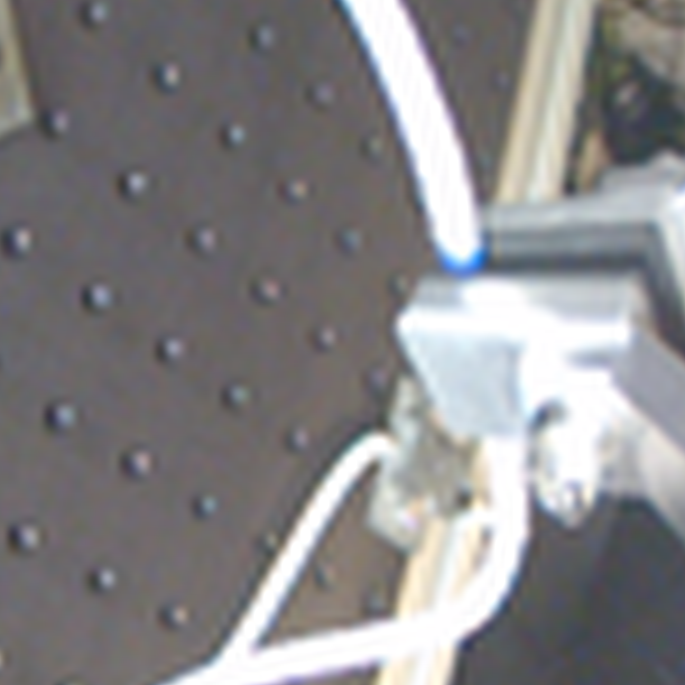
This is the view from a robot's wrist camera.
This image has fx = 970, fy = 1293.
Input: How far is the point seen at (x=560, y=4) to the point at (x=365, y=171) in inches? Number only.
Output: 6
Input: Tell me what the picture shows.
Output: A blurry close-up shows white tubes or cables around a silvery, metallic-looking mechanism on the right, in front of a dark surface with rows of small dots.
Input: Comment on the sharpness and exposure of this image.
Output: The image is blurry and low in resolution, with the white and metallic areas looking overexposed.
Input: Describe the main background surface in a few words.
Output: A dark brownish-grey surface dotted with small round spots
